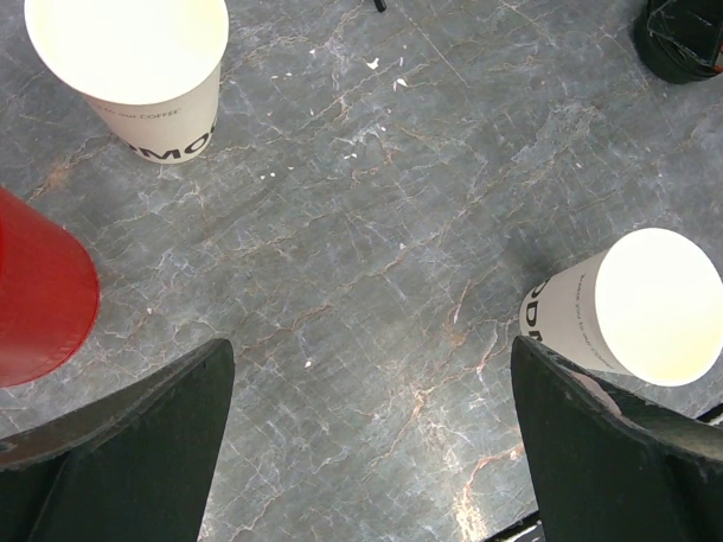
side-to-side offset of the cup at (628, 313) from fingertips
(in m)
Right 0.141 meters
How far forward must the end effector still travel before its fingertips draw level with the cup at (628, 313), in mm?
Around 85 millimeters
